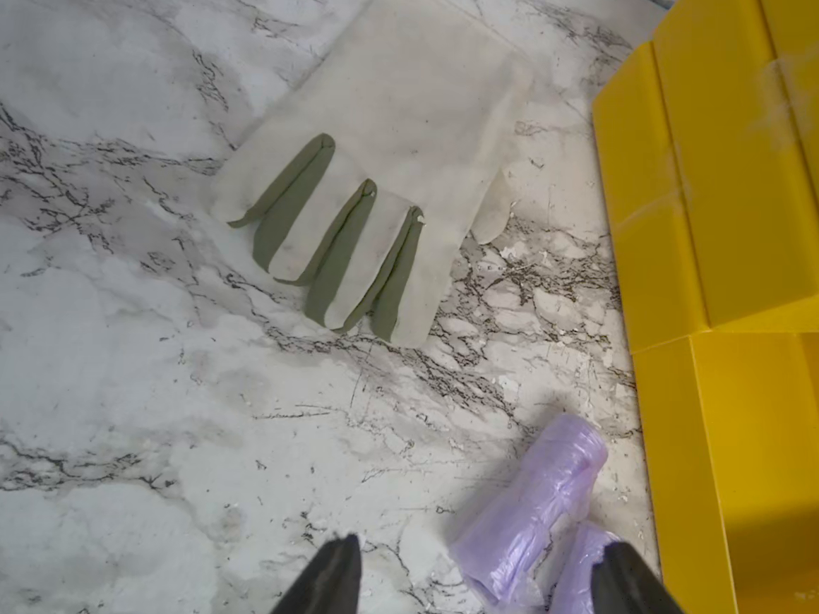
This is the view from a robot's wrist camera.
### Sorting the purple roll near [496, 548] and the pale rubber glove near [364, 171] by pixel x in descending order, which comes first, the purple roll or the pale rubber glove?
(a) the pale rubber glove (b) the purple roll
b

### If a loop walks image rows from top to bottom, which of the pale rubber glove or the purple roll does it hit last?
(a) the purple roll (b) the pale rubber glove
a

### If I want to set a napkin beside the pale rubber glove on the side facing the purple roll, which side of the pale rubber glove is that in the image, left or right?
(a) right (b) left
a

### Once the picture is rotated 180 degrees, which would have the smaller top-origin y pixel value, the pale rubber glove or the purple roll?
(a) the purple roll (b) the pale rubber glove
a

